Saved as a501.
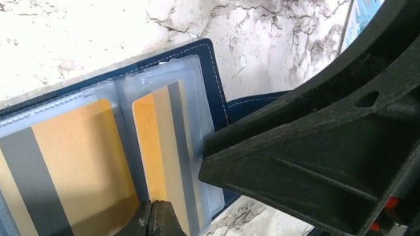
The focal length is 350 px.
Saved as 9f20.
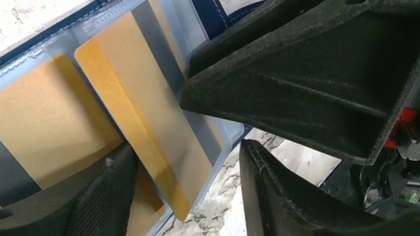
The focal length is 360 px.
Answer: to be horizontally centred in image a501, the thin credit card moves right.
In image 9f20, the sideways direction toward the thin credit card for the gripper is left.
